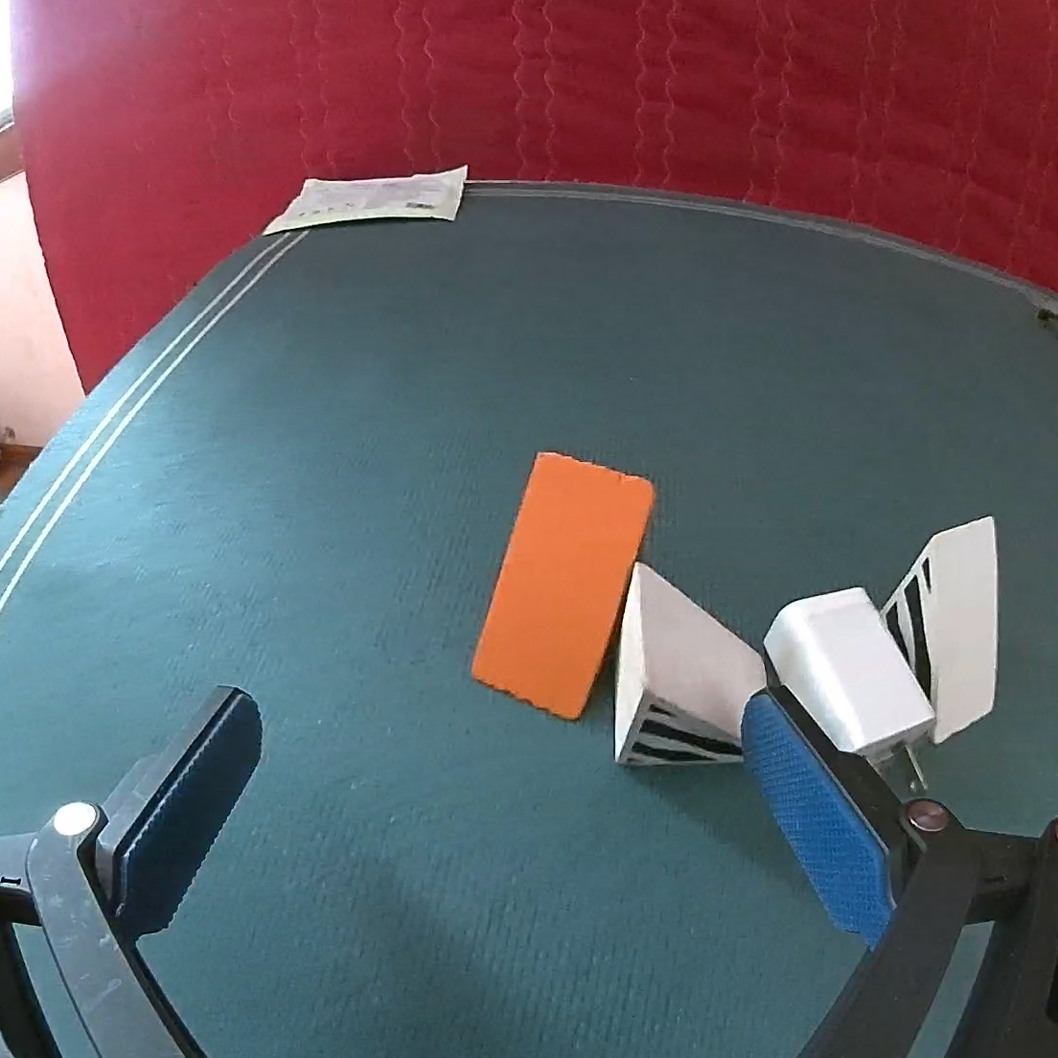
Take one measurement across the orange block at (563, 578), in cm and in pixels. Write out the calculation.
True size ~ 5.8 cm
Opposite edges: (526, 701), (598, 466)
Apparent size = sqrt((598 - 526)**2 + (701 - 466)**2) = 246 px
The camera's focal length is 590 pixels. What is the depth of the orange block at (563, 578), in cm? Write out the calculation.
Distance from the camera = focal length * true size / apparent size = 590 * 5.8 / 246 = 13.9 cm
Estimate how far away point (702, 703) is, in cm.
10.8
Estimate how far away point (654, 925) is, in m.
0.100
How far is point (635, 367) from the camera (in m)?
0.237
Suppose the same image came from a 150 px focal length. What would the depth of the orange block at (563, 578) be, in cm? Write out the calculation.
Distance from the camera = focal length * true size / apparent size = 150 * 5.8 / 246 = 3.5 cm
